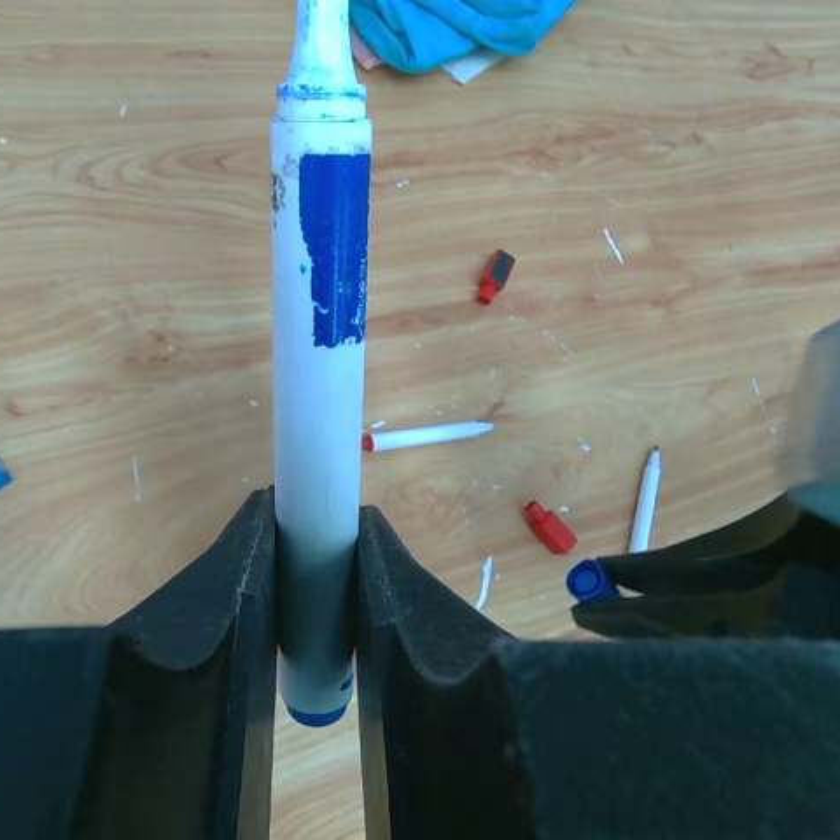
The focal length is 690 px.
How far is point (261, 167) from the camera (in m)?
0.387
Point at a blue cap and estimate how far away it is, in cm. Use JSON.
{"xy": [588, 581], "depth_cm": 26.0}
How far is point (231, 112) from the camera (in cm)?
38.8
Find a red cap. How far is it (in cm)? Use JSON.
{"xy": [550, 529], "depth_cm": 38.6}
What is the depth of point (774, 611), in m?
0.169
